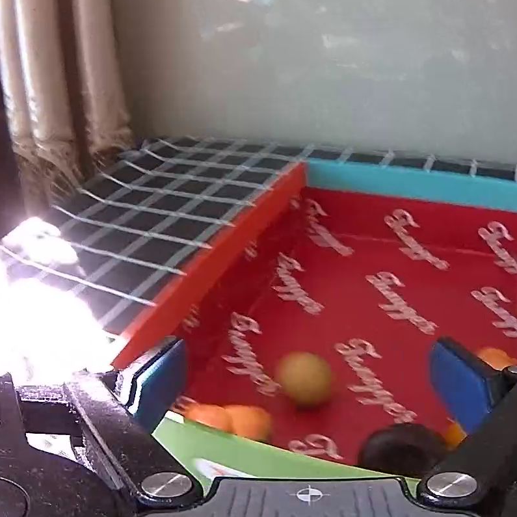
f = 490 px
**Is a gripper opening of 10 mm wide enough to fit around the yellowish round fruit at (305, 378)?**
nope

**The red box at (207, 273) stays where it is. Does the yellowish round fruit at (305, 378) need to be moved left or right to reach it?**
left

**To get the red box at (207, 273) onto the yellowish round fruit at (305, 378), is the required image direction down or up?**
down

